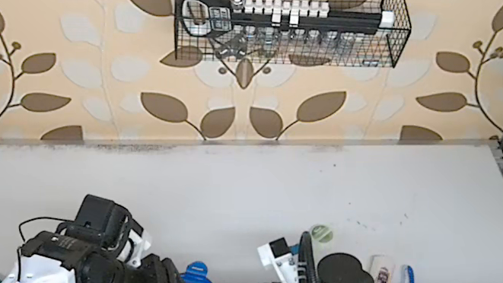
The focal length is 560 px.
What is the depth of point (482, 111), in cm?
119.5
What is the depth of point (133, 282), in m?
0.74
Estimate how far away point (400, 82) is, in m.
1.14
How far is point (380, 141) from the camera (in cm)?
125.7
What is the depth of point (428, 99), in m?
1.18
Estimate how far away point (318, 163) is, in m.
1.20
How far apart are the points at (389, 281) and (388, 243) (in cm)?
9.4
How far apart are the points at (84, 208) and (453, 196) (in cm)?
79.1
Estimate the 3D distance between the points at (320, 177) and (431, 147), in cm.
26.9
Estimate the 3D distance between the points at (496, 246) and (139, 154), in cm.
73.5
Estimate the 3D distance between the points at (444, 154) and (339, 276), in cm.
65.5
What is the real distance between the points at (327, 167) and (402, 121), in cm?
19.2
